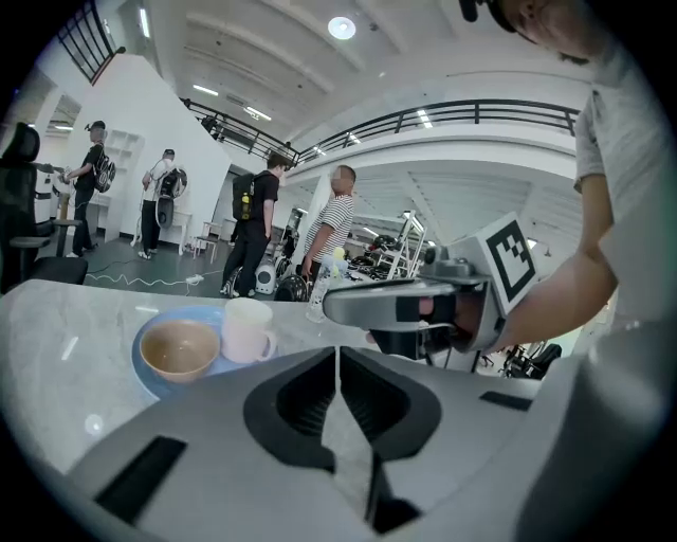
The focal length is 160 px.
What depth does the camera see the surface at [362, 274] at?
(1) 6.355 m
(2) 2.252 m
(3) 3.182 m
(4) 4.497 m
2

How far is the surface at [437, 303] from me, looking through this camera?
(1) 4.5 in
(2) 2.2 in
1

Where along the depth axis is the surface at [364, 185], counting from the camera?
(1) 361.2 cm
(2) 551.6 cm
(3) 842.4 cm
1

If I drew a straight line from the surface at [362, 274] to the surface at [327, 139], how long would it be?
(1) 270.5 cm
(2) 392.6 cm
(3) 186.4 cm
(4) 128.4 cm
2

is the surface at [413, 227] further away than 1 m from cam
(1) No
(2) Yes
2

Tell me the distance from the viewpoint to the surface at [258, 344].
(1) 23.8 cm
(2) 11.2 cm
1

